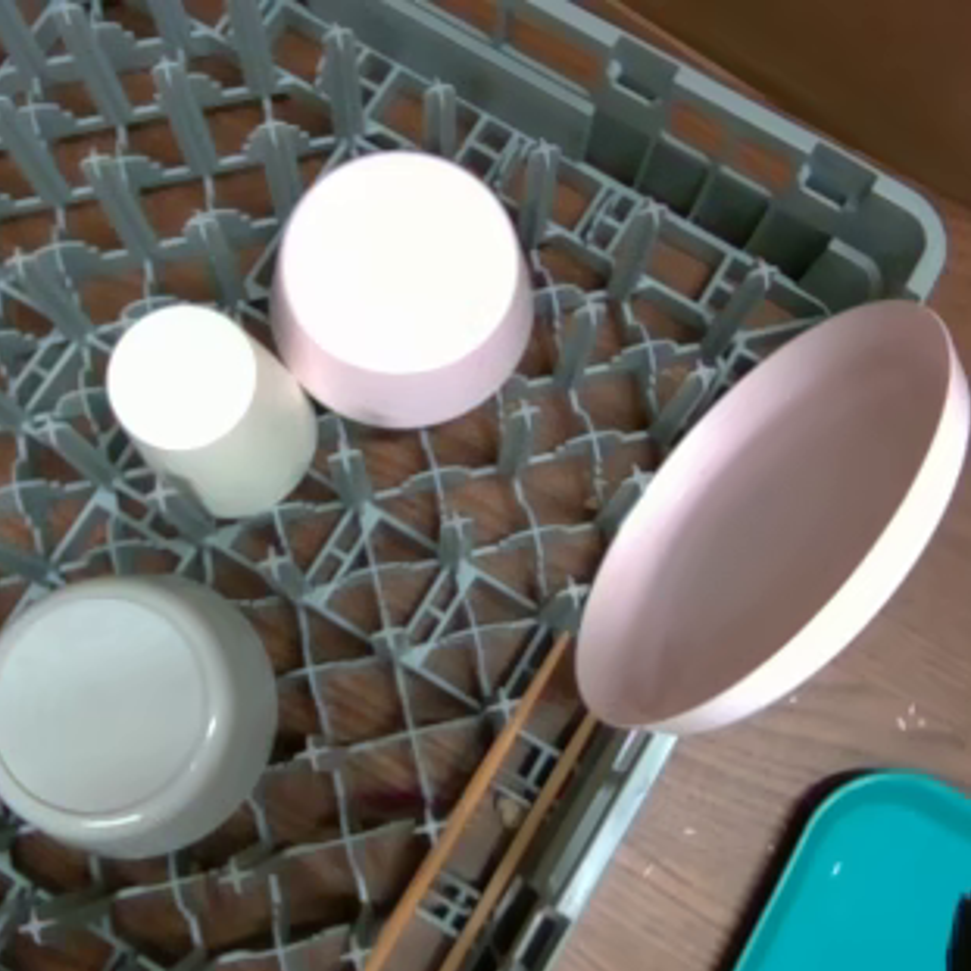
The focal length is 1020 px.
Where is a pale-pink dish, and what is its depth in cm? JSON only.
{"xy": [766, 547], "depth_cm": 38.8}
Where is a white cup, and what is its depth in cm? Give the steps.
Position in the image: (129, 688)
Endpoints: (124, 579), (124, 857)
Span in pixels = 857 - 579 = 278 px
Actual span ≈ 10.4 cm
Distance = focal length × actual span / span in pixels = 1020 × 10.4 / 278 = 38.2 cm
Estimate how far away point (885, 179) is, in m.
0.426
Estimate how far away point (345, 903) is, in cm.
44.9
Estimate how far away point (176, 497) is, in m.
0.417
